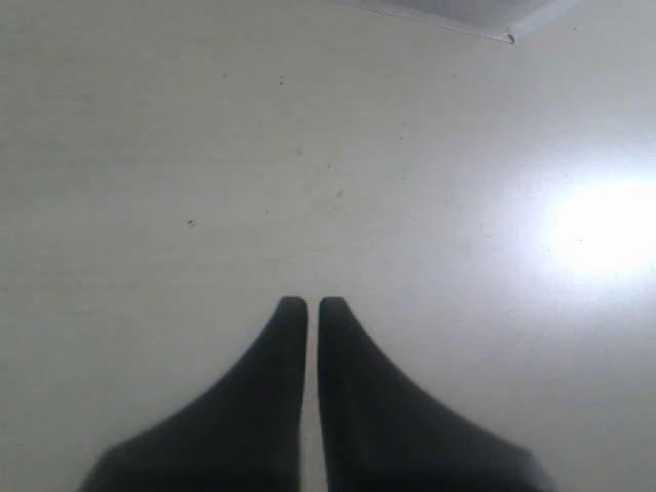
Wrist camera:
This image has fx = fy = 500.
### Depth of the table seen at x=206, y=154 from the viewer? Write "none" for anything that's not in the picture.
7.9 inches

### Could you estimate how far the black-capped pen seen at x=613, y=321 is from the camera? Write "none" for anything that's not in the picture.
none

